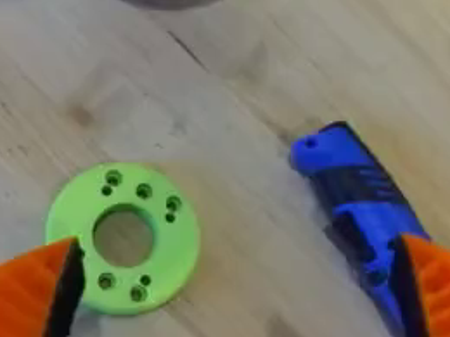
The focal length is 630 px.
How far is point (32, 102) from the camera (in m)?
0.385
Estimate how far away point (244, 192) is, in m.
0.413
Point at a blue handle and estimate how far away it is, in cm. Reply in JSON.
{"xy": [362, 199], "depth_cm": 39.4}
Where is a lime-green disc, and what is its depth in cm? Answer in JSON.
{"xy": [127, 291], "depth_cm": 35.8}
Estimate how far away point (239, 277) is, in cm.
40.0
